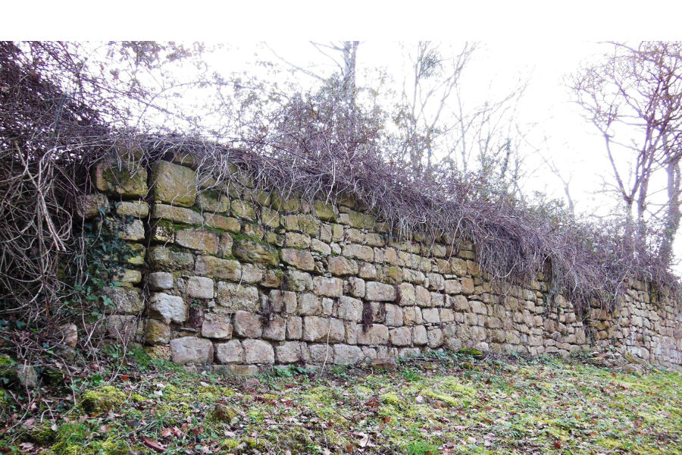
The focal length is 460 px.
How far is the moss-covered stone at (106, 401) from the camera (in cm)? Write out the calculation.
Opposite edges: (81, 406), (125, 393)
Actual span ≈ 31.3 cm
Span in pixels = √((125 − 81)² + (406 − 393)²) = 46 px
Distance = focal length × actual span / span in pixels = 460 × 31.3 / 46 = 313.0 cm
